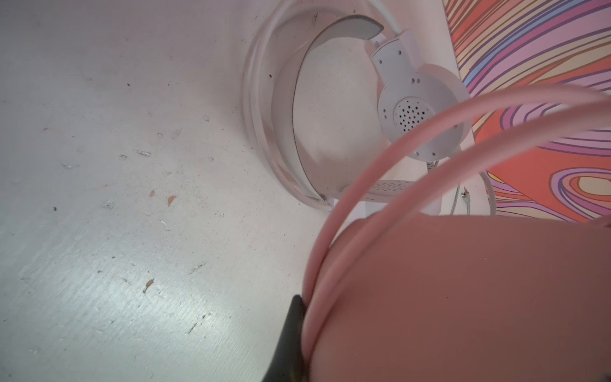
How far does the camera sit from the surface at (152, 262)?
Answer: 16.3 cm
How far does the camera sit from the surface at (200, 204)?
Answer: 17.5 cm
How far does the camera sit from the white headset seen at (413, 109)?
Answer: 22.9 cm
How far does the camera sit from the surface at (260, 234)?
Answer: 21.1 cm
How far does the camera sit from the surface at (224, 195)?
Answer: 18.4 cm
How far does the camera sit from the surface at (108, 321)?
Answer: 15.4 cm
